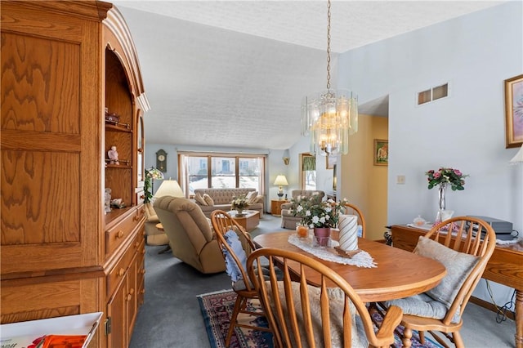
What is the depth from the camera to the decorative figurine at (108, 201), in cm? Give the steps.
Edge pixels: (107, 187), (107, 213)
Physical size across the line of sight ≈ 17.5 cm
Apparent size = 213 - 187 = 26 px
Focal length ≈ 240 px
Distance = focal length * physical size / apparent size = 240 * 17.5 / 26 = 161.5 cm
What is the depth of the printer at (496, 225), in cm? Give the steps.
Edge pixels: (471, 216), (512, 223)
Physical size across the line of sight ≈ 32.7 cm
Apparent size = sqrt((512 - 471)^2 + (223 - 216)^2) = 42 px
Distance = focal length * physical size / apparent size = 240 * 32.7 / 42 = 186.9 cm
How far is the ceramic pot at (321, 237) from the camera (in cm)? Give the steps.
Edge pixels: (323, 227), (323, 246)
Physical size across the line of sight ≈ 13.9 cm
Apparent size = 246 - 227 = 19 px
Distance = focal length * physical size / apparent size = 240 * 13.9 / 19 = 175.6 cm
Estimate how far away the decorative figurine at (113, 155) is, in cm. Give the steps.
Edge pixels: (113, 145), (114, 164)
Physical size across the line of sight ≈ 14.1 cm
Apparent size = sqrt((114 - 113)^2 + (164 - 145)^2) = 19 px
Distance = focal length * physical size / apparent size = 240 * 14.1 / 19 = 178.1 cm
